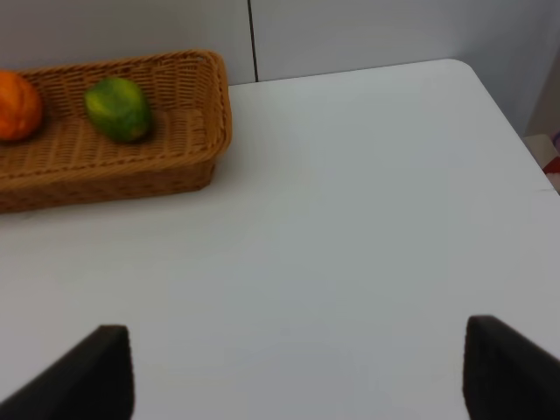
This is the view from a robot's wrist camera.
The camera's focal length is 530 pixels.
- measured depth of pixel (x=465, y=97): 62.0 cm
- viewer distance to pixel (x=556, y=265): 44.4 cm
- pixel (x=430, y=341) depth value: 40.4 cm
